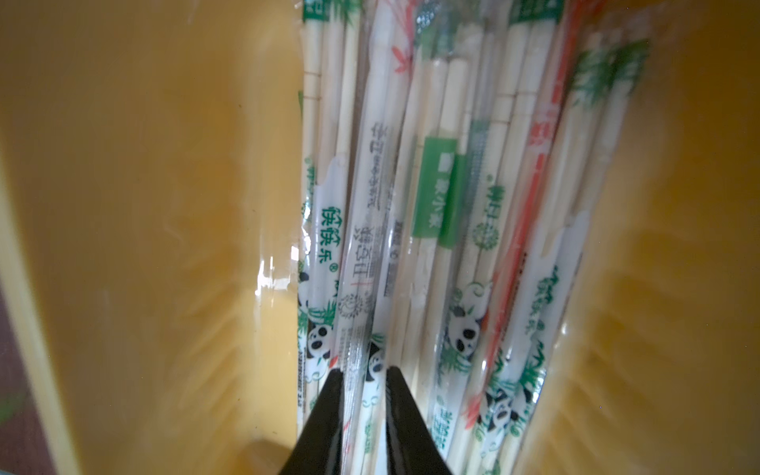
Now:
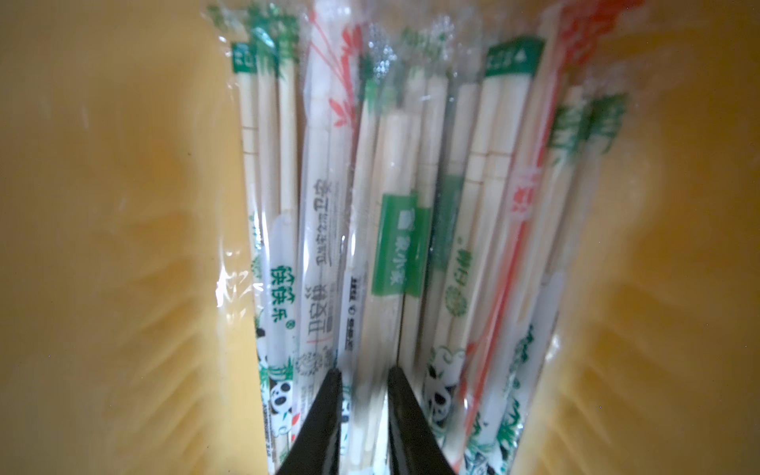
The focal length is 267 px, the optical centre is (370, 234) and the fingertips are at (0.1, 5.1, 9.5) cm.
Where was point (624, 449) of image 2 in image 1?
[645, 385]
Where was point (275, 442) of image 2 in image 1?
[307, 389]
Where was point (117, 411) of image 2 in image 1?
[162, 350]
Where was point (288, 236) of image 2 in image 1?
[341, 178]
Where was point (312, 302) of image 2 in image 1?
[359, 244]
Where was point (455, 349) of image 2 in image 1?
[486, 281]
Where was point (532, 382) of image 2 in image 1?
[556, 323]
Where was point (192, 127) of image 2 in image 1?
[246, 81]
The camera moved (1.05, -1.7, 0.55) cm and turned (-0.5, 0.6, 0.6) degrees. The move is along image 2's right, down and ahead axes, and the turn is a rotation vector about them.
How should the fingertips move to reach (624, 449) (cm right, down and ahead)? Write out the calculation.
Same point in image 1: (645, 385)
Lens distortion: small
Without the rotation = (645, 385) rotated by (0.5, -0.6, -0.6) degrees = (640, 378)
Shift in y = 378 - 449 = -71 px
Pixels from centre = 378 - 234 = 144 px
Depth = (focal length · move down - pixels from centre · move ahead) / shift = (267 · (-1.7) - 144 · 0.55) / (-71) = (-453.9 - 79.2) / (-71) = -533.1 / (-71) = 7.5 cm
Right of the camera ≈ 7.2 cm
Down from the camera ≈ 5.7 cm
From the fingertips = (right, down, depth) - fingertips = (7.2, 5.7, 7.5) - (0.1, 5.1, 9.5) = (7.1, 0.6, -2.0) cm
Would the fingertips close on that exact spot? no
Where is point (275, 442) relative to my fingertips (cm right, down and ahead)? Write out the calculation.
Same point in image 1: (307, 389)
Lens distortion: small
Without the rotation = (307, 389) rotated by (0.5, -0.6, -0.6) degrees = (306, 387)
Shift in y = 387 - 442 = -55 px
Pixels from centre = 387 - 234 = 153 px
Depth = (focal length · move down - pixels from centre · move ahead) / shift = (267 · (-1.7) - 153 · 0.55) / (-55) = (-453.9 - 84.15) / (-55) = -538.05 / (-55) = 9.8 cm
Right of the camera ≈ -3.5 cm
Down from the camera ≈ 7.1 cm
From the fingertips = (right, down, depth) - fingertips = (-3.5, 7.1, 9.8) - (0.1, 5.1, 9.5) = (-3.6, 2.0, 0.3) cm
Would the fingertips close on that exact spot? no
